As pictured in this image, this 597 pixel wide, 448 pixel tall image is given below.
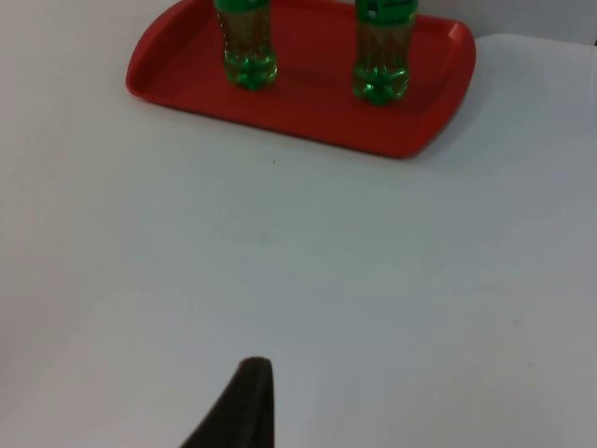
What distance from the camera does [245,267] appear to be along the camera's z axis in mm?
497

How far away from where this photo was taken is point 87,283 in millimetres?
492

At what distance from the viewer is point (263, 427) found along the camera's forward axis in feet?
0.30

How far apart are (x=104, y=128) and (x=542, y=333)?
481 mm

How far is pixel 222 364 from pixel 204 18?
492 millimetres

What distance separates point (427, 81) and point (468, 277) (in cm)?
27.4

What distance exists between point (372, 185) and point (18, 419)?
1.182 feet

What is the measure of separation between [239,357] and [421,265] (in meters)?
0.17

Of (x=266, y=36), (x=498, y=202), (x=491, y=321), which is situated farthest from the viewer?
(x=266, y=36)

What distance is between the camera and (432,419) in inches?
15.89

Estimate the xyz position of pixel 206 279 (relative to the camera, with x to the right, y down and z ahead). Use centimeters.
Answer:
(-7.8, 3.4, 49.0)

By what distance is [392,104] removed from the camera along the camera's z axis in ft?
2.06

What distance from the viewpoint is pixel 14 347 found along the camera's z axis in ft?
1.49

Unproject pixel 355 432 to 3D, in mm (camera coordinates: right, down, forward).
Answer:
(41, 135, 399)

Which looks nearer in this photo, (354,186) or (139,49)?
(354,186)

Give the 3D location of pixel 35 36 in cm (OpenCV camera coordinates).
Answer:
(-34.3, -26.7, 75.3)

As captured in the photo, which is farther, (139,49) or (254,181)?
(139,49)

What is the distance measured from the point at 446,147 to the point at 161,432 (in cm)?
38.6

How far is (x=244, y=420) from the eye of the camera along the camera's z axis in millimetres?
88

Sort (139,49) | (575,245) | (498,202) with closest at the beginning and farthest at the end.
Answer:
(575,245)
(498,202)
(139,49)

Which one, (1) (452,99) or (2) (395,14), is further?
(1) (452,99)

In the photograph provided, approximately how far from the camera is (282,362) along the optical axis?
1.432 ft

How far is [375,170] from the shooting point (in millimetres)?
570
